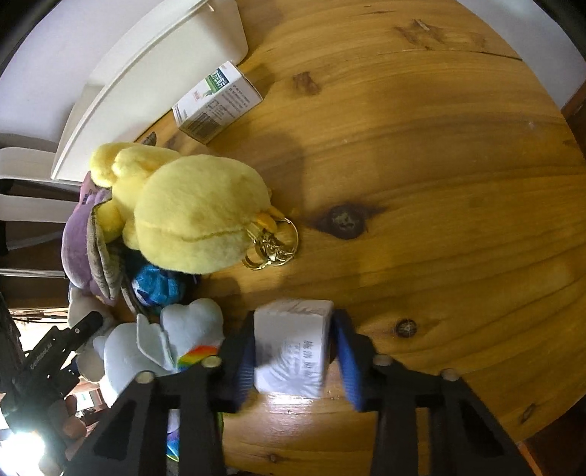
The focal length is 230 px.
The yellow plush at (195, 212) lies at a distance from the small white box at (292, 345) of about 68 mm.
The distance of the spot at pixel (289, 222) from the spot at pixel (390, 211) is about 61 mm.
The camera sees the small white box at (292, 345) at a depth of 89 mm.
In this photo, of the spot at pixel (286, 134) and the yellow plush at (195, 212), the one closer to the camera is the yellow plush at (195, 212).
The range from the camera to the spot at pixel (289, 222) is 140 mm.
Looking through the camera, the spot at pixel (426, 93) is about 127 mm away.
